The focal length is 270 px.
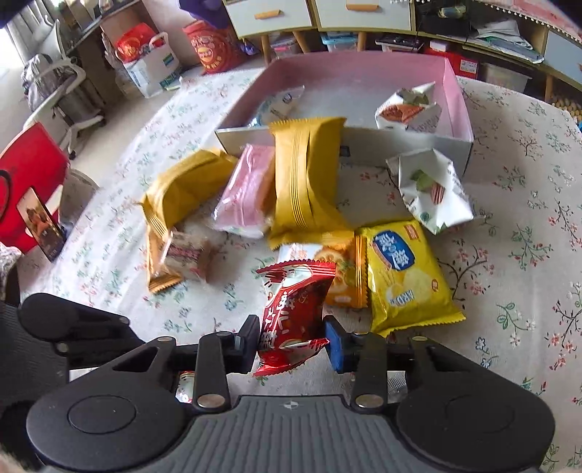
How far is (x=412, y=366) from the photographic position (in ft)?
0.25

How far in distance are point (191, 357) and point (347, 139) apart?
0.21 m

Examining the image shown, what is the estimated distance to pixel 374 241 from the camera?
180 mm

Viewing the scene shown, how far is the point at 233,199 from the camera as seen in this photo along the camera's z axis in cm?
20.5

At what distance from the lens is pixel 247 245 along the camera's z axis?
23.4 centimetres

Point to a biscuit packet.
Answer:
(342, 271)

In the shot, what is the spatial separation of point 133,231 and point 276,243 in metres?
0.19

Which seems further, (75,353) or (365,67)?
(365,67)

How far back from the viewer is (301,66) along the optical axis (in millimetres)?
326

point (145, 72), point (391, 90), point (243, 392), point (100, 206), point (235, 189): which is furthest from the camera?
point (145, 72)

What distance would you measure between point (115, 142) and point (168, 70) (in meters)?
0.55

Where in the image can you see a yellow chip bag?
(404, 273)

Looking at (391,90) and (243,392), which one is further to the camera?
(391,90)

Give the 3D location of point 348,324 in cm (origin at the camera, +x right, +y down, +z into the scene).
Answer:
(3.8, 4.6, 17.8)

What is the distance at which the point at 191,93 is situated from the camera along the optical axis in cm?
43.3

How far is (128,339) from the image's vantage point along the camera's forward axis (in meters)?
0.16

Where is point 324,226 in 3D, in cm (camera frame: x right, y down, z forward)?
(2.3, -2.2, 19.3)

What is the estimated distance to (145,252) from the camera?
10.42 inches

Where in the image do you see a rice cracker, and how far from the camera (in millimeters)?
[187,258], 215 millimeters

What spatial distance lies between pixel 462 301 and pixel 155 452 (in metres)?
0.20

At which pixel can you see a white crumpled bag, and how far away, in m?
(433, 191), 0.167 m

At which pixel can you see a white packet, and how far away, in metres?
(407,109), 0.195 metres

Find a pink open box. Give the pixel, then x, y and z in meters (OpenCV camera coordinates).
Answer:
(457, 95), at (0.174, -0.172, 0.209)
